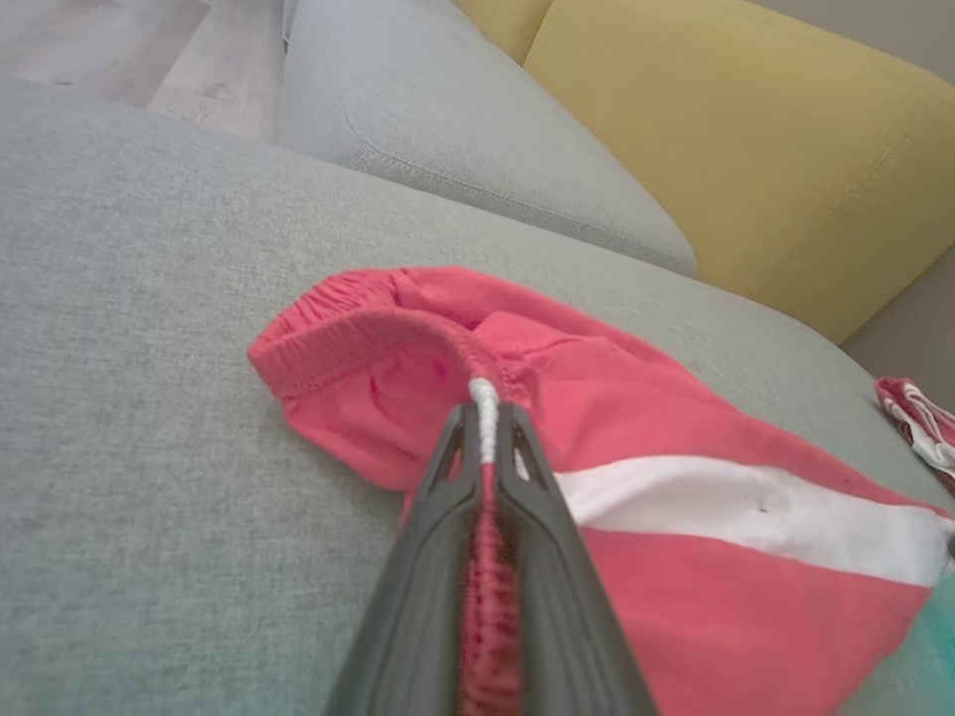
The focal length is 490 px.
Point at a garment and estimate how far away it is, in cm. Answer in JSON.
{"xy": [769, 560], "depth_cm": 15.1}
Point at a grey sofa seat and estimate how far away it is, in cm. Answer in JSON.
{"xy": [119, 548], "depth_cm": 10.8}
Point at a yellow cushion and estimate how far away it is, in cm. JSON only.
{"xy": [809, 152], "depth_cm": 65.3}
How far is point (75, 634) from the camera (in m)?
0.095
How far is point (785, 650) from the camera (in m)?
0.132
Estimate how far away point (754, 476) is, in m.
0.171
